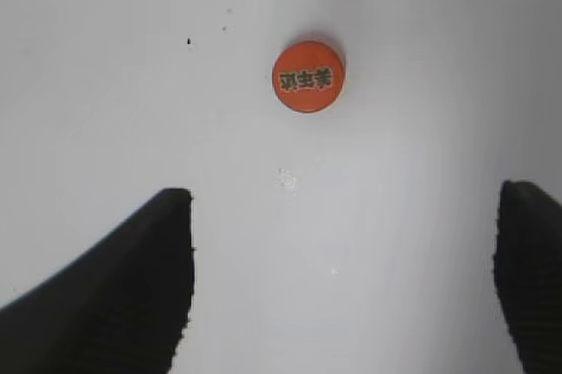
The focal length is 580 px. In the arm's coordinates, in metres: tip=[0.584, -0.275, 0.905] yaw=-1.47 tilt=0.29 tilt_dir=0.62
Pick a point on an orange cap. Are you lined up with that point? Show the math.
Orange cap: at (308, 73)
Where the gripper would land: (385, 116)
Gap right in the picture: about -0.030 m
Gap up in the picture: about 0.020 m
Picture right, in the arm's axes = (cos(yaw), sin(yaw)) = (cos(-1.47), sin(-1.47)) = (0.101, -0.995)
Picture up, in the arm's axes = (-sin(yaw), cos(yaw)) = (0.995, 0.101)
Move = gap right * picture right + gap up * picture up = -0.030 * (0.101, -0.995) + 0.020 * (0.995, 0.101) = (0.017, 0.032) m
Goal = tip + move = (0.584, -0.275) + (0.017, 0.032) = (0.601, -0.243) m
Length of the move = sqrt(0.017^2 + 0.032^2) = 0.036 m
Lined up (within 0.02 m)? 0.036 >= 0.02, so no
